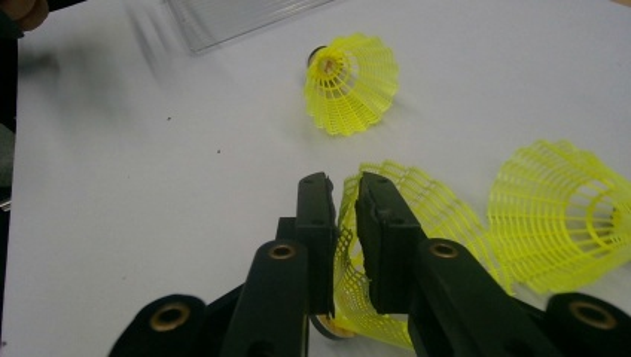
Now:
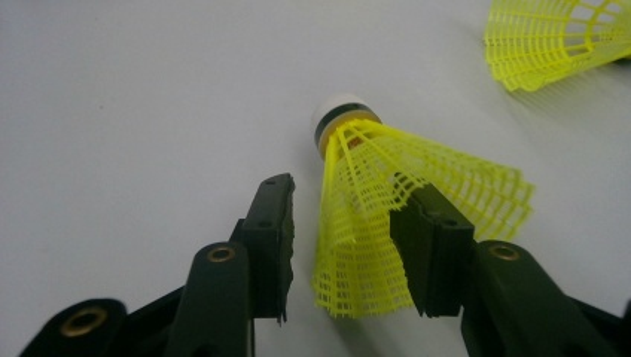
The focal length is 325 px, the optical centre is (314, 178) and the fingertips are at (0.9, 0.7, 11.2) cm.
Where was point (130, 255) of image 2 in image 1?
out of view
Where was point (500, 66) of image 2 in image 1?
[505, 245]
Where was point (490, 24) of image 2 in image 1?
[491, 202]
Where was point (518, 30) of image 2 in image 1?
[519, 210]
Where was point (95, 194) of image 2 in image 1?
out of view
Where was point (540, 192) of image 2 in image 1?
out of view
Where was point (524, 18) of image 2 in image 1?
[524, 200]
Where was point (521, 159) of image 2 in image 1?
out of view
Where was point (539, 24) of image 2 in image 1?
[539, 206]
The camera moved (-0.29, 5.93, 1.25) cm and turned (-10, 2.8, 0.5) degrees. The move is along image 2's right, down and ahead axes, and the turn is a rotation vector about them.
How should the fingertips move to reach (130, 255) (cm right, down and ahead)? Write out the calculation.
Match in image 1: out of view, so can't triangulate
Estimated depth ≈ 12.7 cm
Right of the camera = (x - centre x) × depth / focal length = (130 - 314) × 12.7 / 325 = -7.2 cm
Down from the camera = (y - centre y) × depth / focal length = (255 - 178) × 12.7 / 325 = 3.0 cm
From the fingertips = (right, down, depth) - fingertips = (-7.2, 3.0, 12.7) - (0.9, 0.7, 11.2) = (-8.1, 2.3, 1.5) cm
If I closed now, would that point be between the fingertips? no
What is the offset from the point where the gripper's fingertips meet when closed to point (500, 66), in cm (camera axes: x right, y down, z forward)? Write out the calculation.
Match in image 1: (505, 245)
Lens distortion: small
With the camera's turn undone = (505, 245) rotated by (10, -2.8, -0.5) degrees = (481, 185)
Disparity in y = 185 - 66 = 119 px
Pixels from centre = 185 - 178 = 7 px
Depth = (focal length × move down - pixels from centre × move ahead) / disparity = (325 × 5.93 - 7 × 1.25) / 119 = (1927.25 - 8.75) / 119 = 1918.5 / 119 = 16.1 cm
Right of the camera = (x - centre x) × depth / focal length = (500 - 314) × 16.1 / 325 = 9.2 cm
Down from the camera = (y - centre y) × depth / focal length = (66 - 178) × 16.1 / 325 = -5.5 cm
From the fingertips = (right, down, depth) - fingertips = (9.2, -5.5, 16.1) - (0.9, 0.7, 11.2) = (8.3, -6.2, 4.9) cm
If I closed now, would that point be between the fingertips? no
